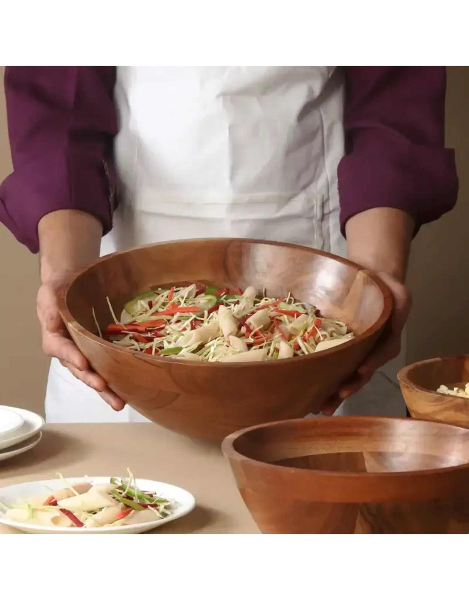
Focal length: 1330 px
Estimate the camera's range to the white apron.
171 cm
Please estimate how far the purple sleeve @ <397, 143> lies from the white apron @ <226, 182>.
22 cm
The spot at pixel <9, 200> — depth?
168 cm
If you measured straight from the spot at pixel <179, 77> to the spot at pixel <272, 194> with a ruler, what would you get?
19 cm
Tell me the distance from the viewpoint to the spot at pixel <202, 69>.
170 cm
